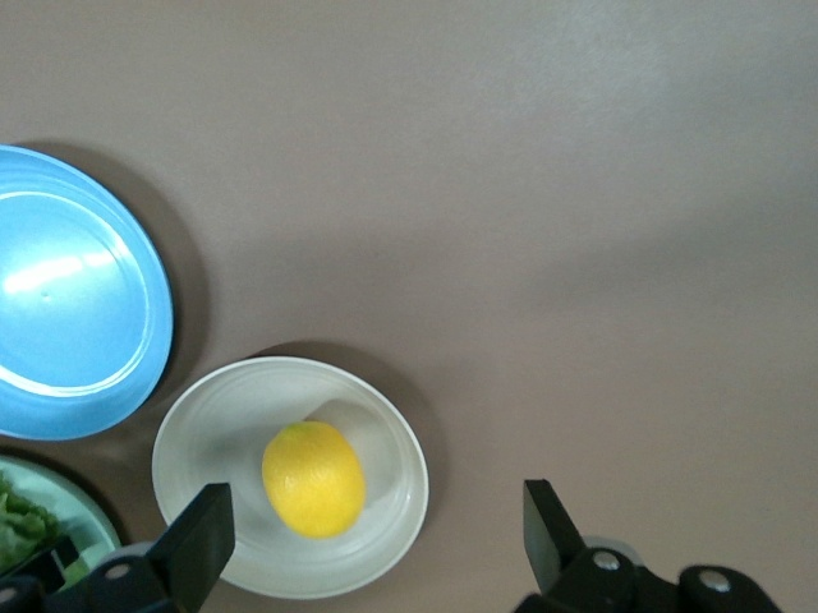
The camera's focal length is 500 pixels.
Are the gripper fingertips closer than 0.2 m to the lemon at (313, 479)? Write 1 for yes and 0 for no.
1

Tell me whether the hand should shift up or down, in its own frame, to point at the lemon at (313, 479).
down

